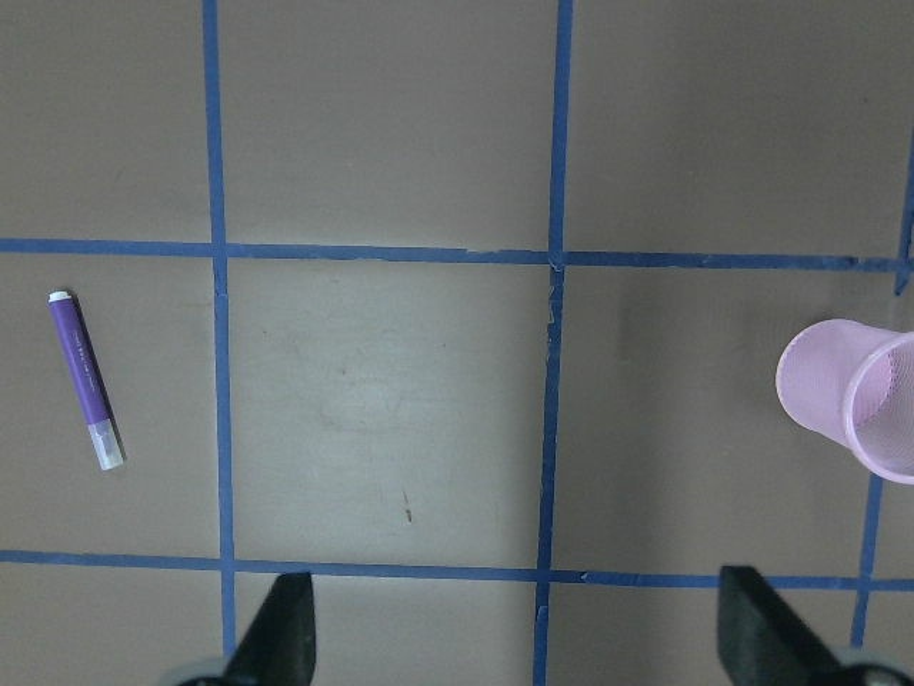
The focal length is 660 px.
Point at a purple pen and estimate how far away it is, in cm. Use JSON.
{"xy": [74, 339], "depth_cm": 47.7}
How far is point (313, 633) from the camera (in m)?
0.145
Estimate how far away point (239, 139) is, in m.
0.462
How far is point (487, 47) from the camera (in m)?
0.448
